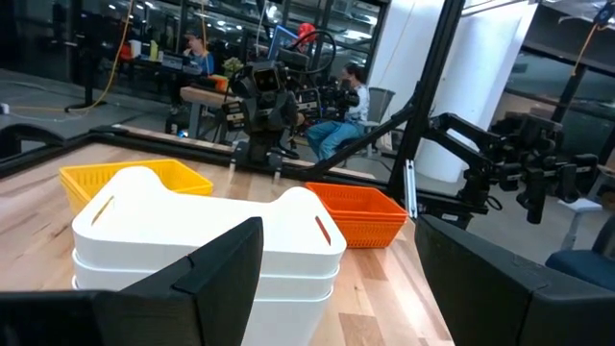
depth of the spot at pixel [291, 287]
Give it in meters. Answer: The spot at pixel [291, 287] sits about 0.213 meters away.
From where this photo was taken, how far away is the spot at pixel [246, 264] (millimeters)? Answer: That's 87 millimeters.
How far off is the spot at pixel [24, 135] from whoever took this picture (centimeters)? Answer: 56.4 centimeters from the camera.
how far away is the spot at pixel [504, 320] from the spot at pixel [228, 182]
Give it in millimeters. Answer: 645 millimeters or so.
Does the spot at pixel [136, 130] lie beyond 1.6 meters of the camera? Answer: Nope.
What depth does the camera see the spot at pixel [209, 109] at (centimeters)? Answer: Depth: 214.3 centimeters.
